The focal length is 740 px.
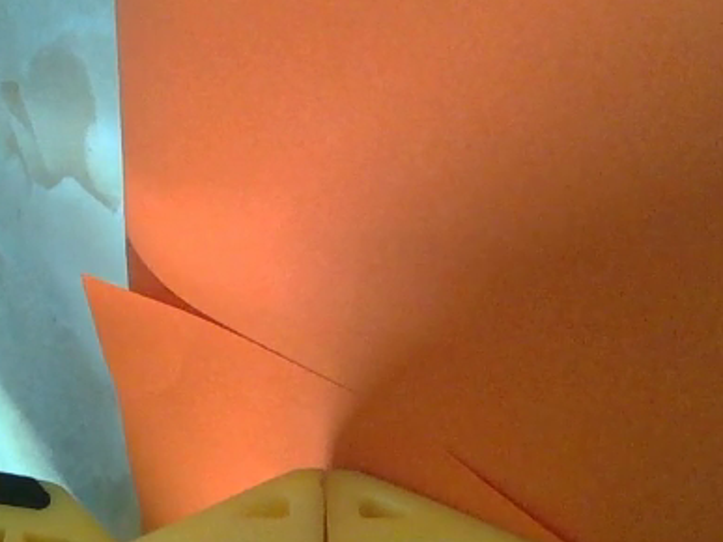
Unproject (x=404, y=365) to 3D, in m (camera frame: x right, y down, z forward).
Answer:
(0.005, 0.010, 0.081)

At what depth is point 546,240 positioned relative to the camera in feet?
0.210

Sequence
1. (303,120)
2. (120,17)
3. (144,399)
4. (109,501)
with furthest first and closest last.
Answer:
(109,501) > (144,399) > (120,17) > (303,120)

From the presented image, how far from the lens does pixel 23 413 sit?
18.6 cm

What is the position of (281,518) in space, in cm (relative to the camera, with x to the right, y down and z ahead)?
(-0.9, 2.7, 8.1)

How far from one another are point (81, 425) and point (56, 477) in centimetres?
3.2

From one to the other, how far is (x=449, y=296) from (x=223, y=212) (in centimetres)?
3.7

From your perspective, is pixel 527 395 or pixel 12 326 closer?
pixel 527 395

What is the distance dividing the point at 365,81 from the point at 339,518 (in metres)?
0.046

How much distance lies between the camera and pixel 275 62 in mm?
82

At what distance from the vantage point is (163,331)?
118mm

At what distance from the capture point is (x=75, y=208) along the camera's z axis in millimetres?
132

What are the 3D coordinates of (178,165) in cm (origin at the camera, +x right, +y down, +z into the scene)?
(-2.6, -1.5, 10.2)

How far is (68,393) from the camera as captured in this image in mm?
158

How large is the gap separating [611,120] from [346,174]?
1.19 inches

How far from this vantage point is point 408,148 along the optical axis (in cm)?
7.3

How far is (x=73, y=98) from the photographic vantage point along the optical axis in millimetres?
121

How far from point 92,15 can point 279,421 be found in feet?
0.222

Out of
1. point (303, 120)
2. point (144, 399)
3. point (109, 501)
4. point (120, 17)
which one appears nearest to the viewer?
point (303, 120)

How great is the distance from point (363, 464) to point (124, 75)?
0.215 feet

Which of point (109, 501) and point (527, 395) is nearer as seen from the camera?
point (527, 395)

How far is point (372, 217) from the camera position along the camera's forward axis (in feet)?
0.258
